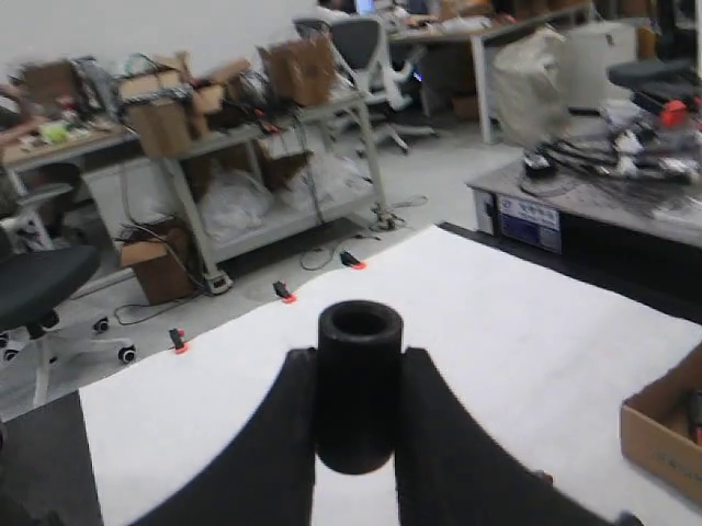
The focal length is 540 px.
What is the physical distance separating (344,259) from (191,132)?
1.66m

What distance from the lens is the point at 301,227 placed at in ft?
8.49

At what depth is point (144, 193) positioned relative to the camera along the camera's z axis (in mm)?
2672

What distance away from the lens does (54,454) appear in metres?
0.58

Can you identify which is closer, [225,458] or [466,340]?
[225,458]

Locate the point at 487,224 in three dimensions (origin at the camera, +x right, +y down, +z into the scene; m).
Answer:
(0.230, -0.028, 0.939)

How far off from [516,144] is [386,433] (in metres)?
3.64

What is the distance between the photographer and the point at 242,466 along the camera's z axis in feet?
0.26

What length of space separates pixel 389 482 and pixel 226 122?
7.030 feet

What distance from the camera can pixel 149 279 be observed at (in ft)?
7.82

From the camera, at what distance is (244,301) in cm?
230.9

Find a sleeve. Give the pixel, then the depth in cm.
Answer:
[360, 412], 10.9 cm

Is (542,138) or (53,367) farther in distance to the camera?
(542,138)

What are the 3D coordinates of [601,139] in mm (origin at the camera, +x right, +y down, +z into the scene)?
(416, -170, 916)

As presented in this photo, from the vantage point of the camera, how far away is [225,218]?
249.8 cm

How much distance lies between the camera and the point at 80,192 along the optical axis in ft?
10.37

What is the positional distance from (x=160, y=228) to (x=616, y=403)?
228.8cm

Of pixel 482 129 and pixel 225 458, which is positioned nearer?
pixel 225 458
